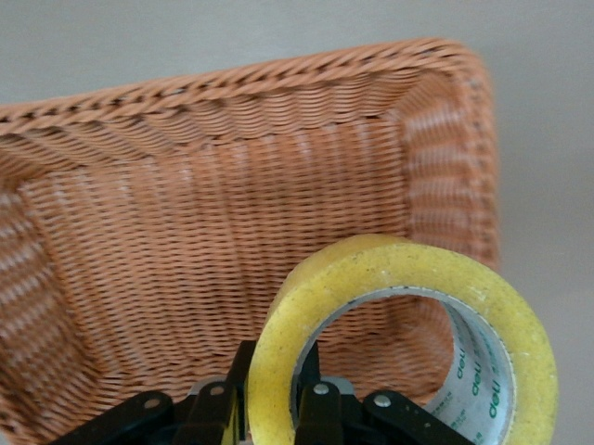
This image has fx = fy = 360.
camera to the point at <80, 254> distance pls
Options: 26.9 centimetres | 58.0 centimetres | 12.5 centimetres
26.9 centimetres
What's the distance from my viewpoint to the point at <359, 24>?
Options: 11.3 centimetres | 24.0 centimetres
24.0 centimetres
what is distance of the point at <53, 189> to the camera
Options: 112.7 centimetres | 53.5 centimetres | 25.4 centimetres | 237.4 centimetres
25.4 centimetres
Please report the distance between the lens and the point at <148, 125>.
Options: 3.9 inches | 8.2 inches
8.2 inches
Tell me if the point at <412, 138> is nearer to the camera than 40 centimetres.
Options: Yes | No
Yes
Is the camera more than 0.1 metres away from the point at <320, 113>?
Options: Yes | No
Yes
